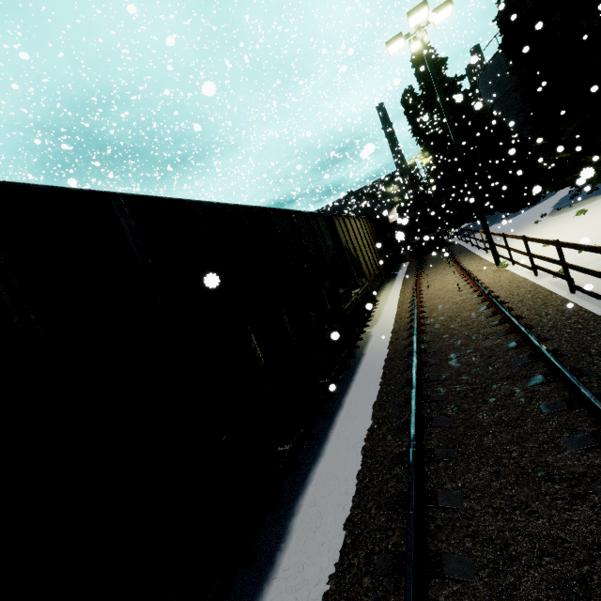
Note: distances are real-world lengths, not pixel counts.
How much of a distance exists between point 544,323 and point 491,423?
132 inches

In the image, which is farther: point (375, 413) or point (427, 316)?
point (427, 316)

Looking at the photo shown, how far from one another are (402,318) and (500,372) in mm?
5530

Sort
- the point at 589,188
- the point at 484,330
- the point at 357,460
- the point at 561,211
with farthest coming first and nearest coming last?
the point at 561,211
the point at 589,188
the point at 484,330
the point at 357,460

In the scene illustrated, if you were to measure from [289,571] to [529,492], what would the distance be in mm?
2584

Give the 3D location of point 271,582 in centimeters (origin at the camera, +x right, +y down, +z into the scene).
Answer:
(-30, 293, 312)

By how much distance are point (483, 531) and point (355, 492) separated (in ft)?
5.12

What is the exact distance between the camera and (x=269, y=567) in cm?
329

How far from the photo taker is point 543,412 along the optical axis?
3898 millimetres

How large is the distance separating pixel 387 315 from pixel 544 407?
25.8 ft

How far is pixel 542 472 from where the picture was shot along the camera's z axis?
3127mm

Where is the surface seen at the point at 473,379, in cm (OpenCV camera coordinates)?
(302, 138, 523)

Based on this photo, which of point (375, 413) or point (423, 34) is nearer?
point (375, 413)

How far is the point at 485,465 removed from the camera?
349cm

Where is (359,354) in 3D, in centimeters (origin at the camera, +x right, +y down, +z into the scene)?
(169, 156, 866)

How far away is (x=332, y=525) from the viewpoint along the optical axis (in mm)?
3592

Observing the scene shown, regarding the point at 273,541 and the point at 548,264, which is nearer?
the point at 273,541

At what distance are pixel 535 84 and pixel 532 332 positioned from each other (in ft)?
53.2

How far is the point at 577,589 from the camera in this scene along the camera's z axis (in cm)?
218

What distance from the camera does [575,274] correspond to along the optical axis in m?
8.33

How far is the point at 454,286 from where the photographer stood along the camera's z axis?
1185cm

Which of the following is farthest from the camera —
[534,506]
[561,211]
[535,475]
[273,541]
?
[561,211]

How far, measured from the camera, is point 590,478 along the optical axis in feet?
9.46
